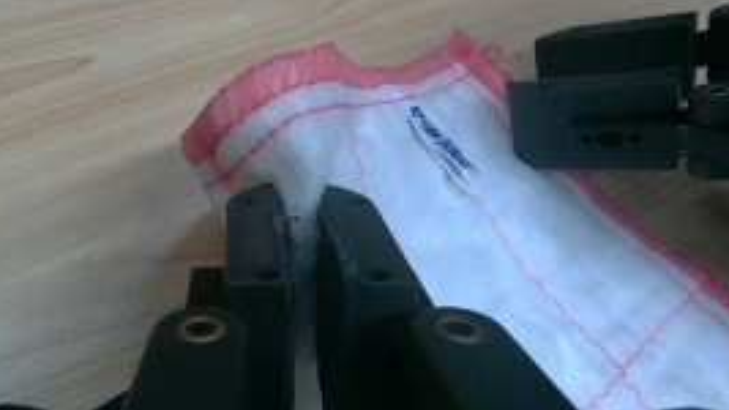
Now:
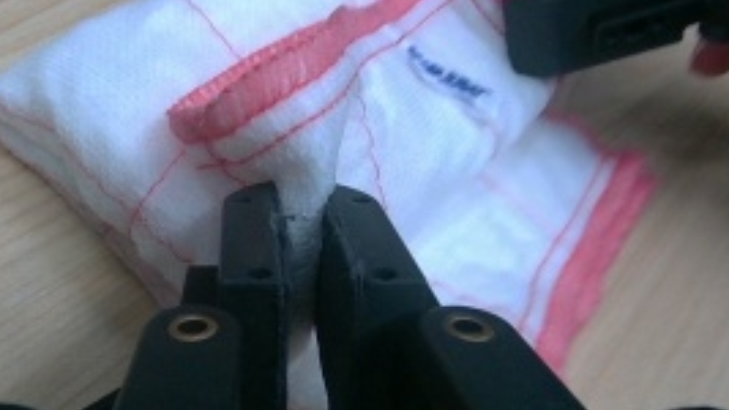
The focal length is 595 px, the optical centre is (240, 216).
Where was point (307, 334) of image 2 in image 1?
moved
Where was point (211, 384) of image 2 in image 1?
on the gripper
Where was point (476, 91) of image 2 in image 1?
moved
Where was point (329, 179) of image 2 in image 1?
moved
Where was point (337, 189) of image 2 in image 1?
moved
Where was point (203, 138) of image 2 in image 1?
moved
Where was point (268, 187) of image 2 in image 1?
moved
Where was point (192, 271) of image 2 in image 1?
on the gripper
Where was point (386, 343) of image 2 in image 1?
on the gripper
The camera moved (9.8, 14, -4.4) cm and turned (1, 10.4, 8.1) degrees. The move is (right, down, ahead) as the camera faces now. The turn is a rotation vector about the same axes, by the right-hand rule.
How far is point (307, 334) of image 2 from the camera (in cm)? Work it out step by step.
Same point in image 1: it moved, so can't triangulate
Depth ≈ 9.9 cm
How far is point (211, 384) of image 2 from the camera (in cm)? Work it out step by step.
Same point in image 1: it moves with the camera, so can't triangulate
Depth ≈ 6.2 cm
